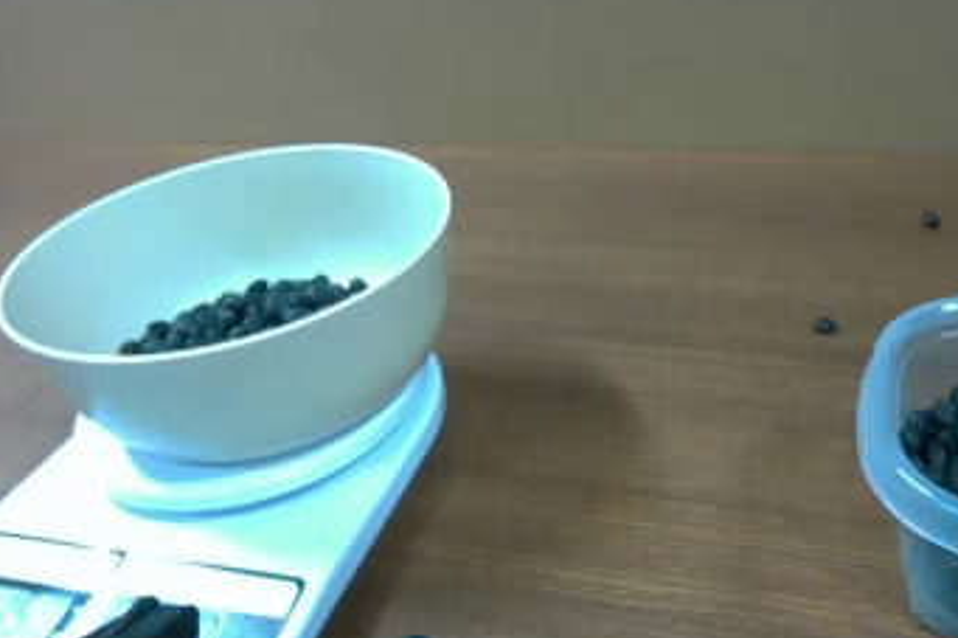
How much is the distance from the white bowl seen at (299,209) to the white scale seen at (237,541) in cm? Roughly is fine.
Around 16 cm
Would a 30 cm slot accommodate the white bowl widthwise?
Yep
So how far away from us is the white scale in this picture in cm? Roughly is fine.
Around 32 cm
